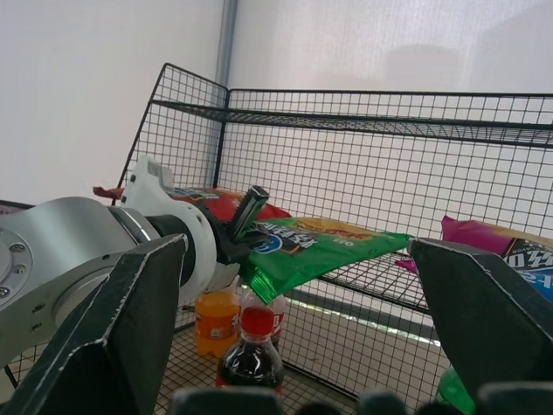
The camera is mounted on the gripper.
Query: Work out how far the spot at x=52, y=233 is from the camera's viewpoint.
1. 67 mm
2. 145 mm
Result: 2.
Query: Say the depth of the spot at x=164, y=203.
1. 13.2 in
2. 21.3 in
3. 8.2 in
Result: 3.
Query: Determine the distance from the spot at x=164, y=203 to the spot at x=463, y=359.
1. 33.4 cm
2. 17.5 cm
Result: 2.
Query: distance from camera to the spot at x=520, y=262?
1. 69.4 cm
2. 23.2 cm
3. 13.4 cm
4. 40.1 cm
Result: 2.
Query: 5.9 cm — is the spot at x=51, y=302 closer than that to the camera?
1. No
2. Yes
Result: 1.
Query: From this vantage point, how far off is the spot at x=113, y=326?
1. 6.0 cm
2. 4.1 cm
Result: 1.
